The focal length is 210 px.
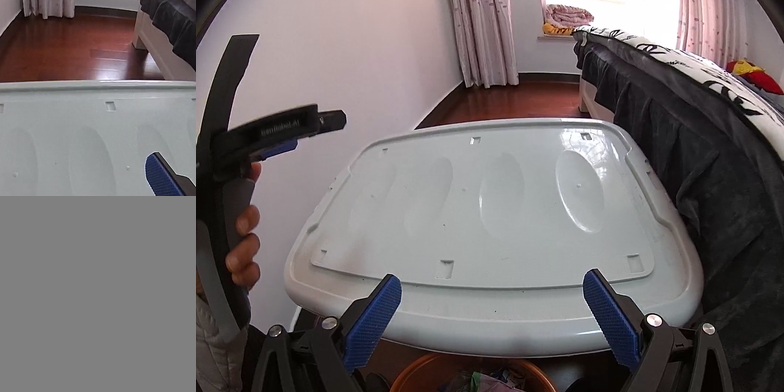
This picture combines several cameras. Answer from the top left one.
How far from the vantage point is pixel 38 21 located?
68.47 inches

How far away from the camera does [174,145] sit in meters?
0.37

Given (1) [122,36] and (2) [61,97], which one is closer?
(2) [61,97]

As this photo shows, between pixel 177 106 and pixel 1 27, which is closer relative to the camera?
pixel 177 106

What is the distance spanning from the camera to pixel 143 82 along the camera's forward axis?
488 mm

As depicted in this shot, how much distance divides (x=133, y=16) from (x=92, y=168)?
200.0 centimetres

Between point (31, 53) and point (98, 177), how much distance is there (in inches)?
44.94

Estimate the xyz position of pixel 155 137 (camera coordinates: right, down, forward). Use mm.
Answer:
(111, 74, 376)

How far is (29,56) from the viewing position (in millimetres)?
1252

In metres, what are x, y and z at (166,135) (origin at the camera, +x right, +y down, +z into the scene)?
(0.134, 0.072, 0.383)

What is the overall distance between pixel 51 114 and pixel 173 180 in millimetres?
326

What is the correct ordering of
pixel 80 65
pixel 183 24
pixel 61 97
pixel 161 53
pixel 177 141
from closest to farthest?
1. pixel 177 141
2. pixel 61 97
3. pixel 183 24
4. pixel 161 53
5. pixel 80 65

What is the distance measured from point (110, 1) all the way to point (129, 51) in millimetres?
789

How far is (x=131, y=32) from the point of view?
171.9cm

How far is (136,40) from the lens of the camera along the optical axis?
1431 millimetres

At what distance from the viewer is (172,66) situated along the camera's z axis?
927mm

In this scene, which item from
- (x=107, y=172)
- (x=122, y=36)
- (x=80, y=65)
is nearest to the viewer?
(x=107, y=172)

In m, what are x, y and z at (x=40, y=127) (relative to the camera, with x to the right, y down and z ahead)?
(-0.104, 0.053, 0.358)

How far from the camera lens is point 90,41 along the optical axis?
1.49 meters

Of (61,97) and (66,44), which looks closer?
(61,97)

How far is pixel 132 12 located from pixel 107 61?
3.351ft

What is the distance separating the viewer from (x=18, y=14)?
1.58 meters

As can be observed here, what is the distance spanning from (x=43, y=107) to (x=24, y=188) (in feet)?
0.57
